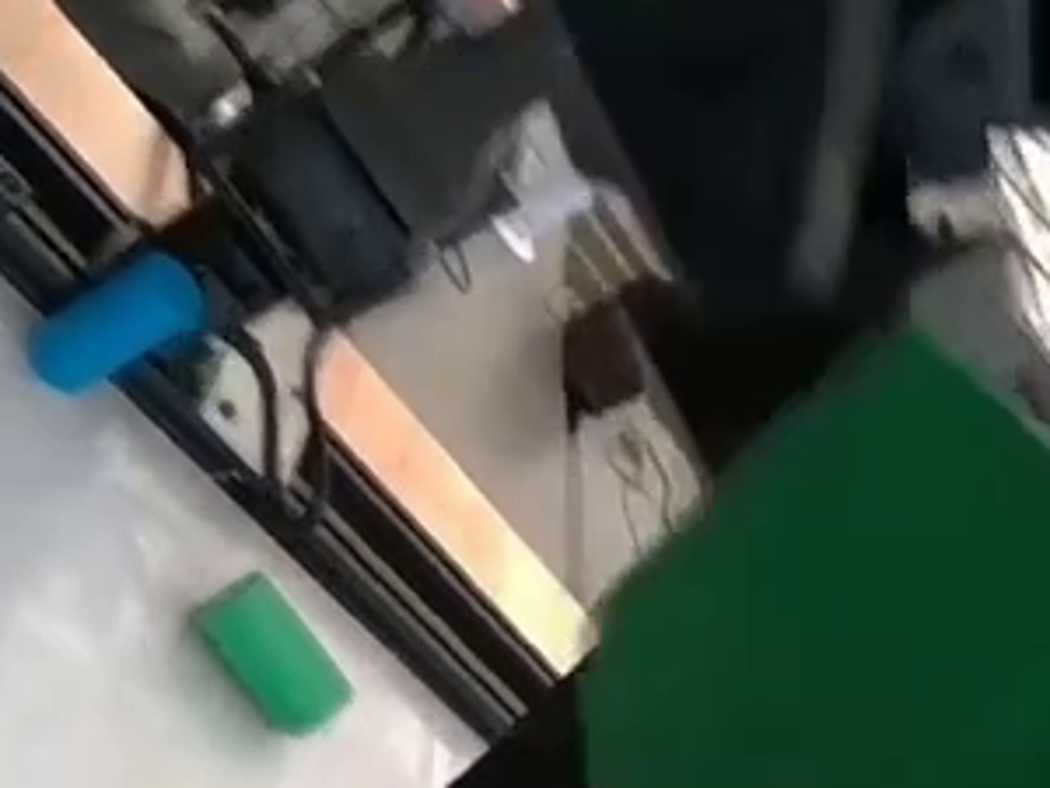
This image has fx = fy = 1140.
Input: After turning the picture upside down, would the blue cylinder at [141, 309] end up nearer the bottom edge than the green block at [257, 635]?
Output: yes
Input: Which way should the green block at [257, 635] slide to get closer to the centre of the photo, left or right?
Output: right
